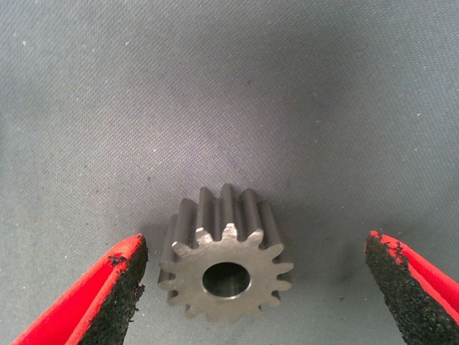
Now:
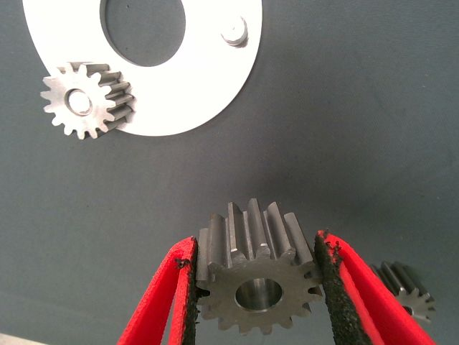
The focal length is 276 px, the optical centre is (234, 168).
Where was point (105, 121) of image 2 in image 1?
out of view
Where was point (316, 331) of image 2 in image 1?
out of view
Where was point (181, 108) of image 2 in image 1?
out of view
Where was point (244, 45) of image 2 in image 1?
out of view
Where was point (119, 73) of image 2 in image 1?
out of view
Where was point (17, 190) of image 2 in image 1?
out of view
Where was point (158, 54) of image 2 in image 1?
out of view
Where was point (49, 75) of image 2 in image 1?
out of view
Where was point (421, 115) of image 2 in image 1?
[303, 187]
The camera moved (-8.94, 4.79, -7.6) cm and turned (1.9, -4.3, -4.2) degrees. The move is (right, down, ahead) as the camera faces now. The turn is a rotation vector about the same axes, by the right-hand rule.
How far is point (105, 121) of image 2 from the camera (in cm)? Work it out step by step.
In image 1: out of view, so can't triangulate
Depth ≈ 15.2 cm
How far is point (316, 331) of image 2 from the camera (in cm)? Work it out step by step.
In image 1: out of view, so can't triangulate
Depth ≈ 25.7 cm
